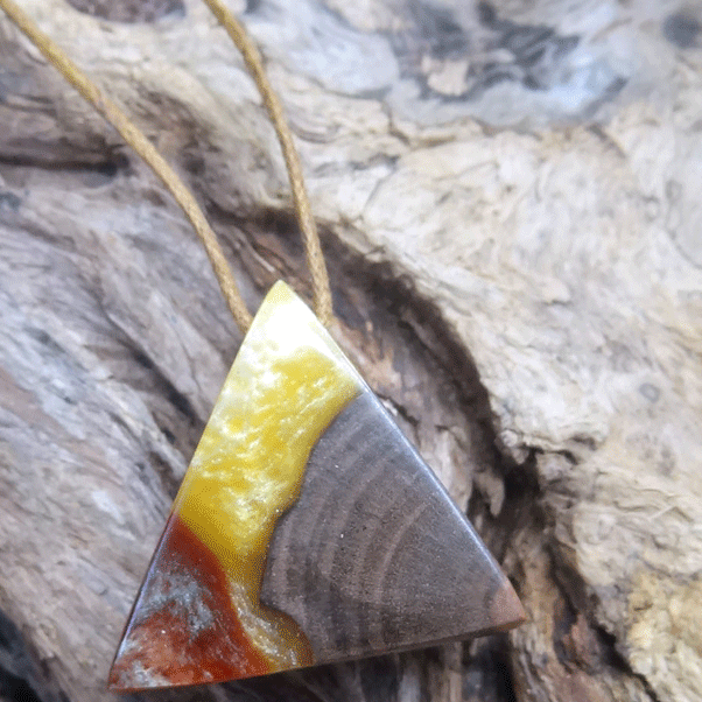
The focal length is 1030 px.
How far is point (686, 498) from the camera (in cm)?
9.0
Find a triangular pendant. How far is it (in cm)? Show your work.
Location: (302, 528)
Edge pixels: (232, 679), (369, 388)
Size in the image = √((369 - 232)² + (679 - 388)²) = 322 px
True size ≈ 2.9 cm
Depth = focal length × true size / size in the image = 1030 × 2.9 / 322 = 9.3 cm
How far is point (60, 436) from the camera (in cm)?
10.3
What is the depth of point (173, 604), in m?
0.094
